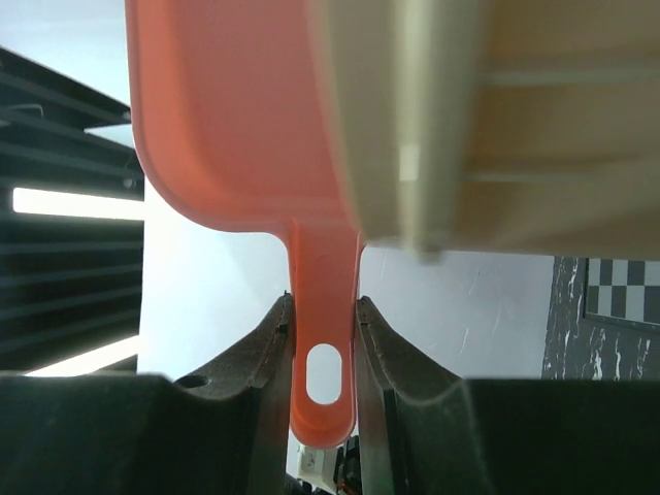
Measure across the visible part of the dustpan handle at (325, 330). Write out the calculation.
Real size: about 8.1 cm
Edge pixels: (325, 224), (325, 447)
Size in the image = 447 - 224 = 223 px
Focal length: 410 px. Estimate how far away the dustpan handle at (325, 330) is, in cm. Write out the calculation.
Depth = focal length * real size / size in the image = 410 * 8.1 / 223 = 14.9 cm
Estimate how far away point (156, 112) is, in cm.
14.7
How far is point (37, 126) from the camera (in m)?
1.882
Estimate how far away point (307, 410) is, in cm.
14.7
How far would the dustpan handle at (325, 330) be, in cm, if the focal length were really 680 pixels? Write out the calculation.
Depth = focal length * real size / size in the image = 680 * 8.1 / 223 = 24.7 cm
